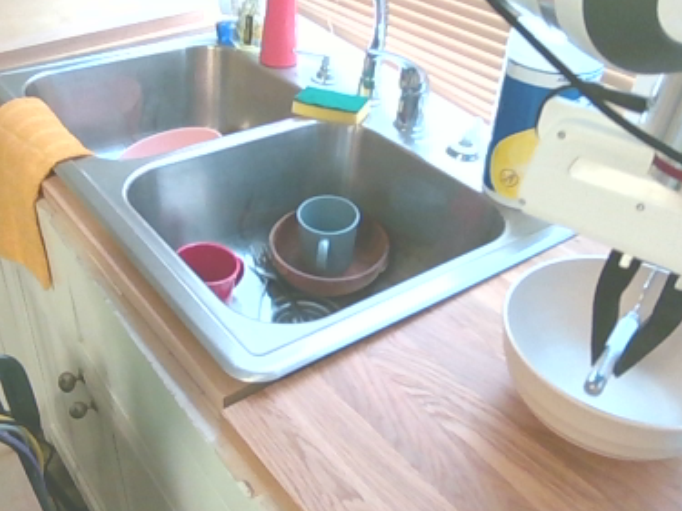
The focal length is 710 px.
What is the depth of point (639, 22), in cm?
31.9
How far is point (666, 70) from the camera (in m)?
0.34
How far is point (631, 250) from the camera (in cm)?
45.6
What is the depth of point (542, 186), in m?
0.48
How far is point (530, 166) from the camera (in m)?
0.48
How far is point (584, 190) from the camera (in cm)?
46.0
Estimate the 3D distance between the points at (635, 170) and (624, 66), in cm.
11.6
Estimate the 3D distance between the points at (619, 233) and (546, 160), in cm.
6.5
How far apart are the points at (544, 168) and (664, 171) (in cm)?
7.3
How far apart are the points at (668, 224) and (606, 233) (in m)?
0.04
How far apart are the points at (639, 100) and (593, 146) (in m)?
0.04
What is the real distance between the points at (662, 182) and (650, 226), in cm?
2.9
